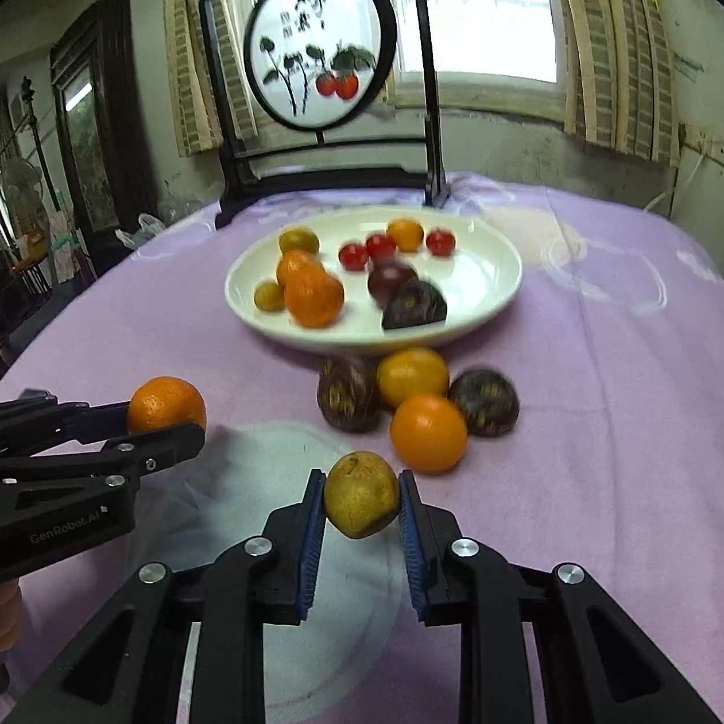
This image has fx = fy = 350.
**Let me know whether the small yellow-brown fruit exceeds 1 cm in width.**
Yes.

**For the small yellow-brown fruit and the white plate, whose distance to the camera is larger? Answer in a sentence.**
Out of the small yellow-brown fruit and the white plate, the one further from the camera is the white plate.

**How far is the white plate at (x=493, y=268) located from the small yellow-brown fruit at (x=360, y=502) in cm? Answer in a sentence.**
Taking depth into account, the white plate and the small yellow-brown fruit are 26.5 cm apart.

